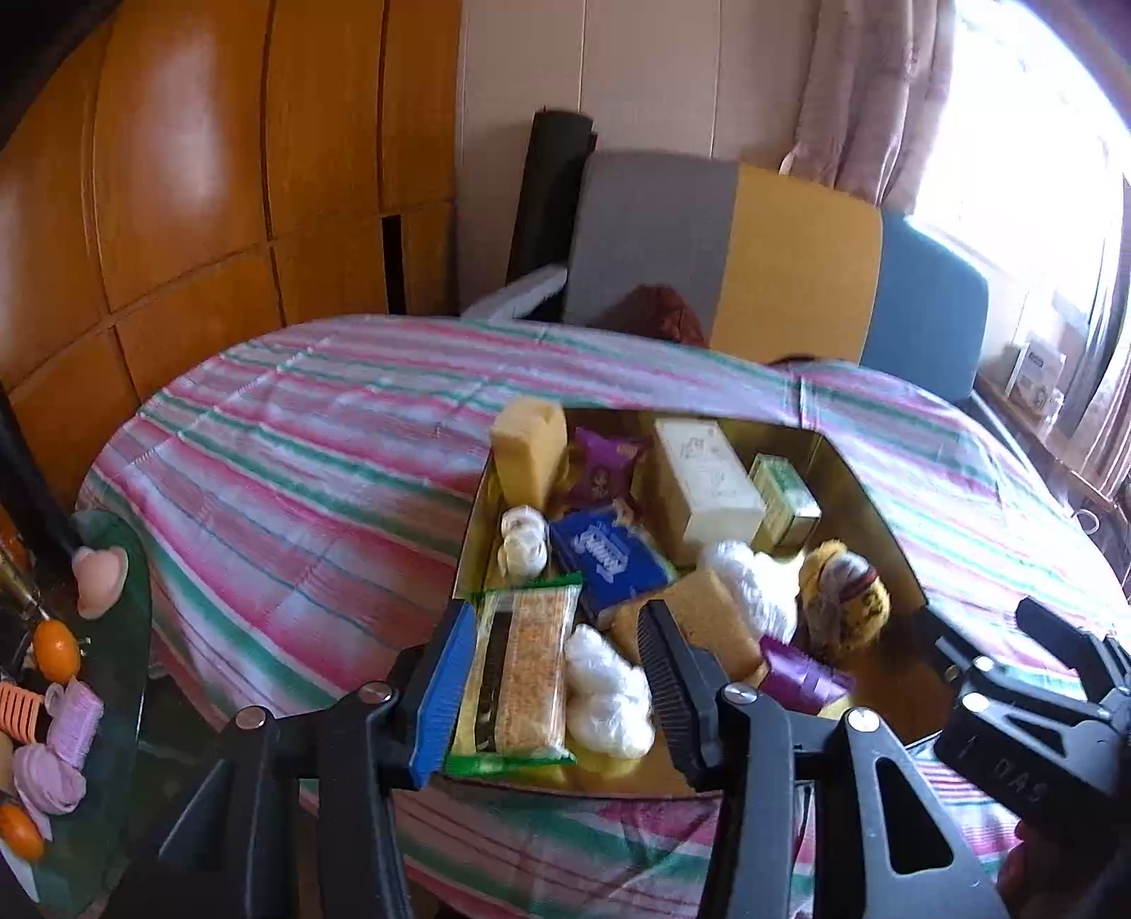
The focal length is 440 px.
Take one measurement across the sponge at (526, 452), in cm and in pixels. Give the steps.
Actual size ~ 4.9 cm
Edges: (492, 447), (561, 458)
Size in the image = sqrt((561 - 492)**2 + (458 - 447)**2) = 70 px
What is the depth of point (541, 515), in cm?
27.7
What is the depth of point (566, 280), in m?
1.01
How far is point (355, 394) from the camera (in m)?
0.46
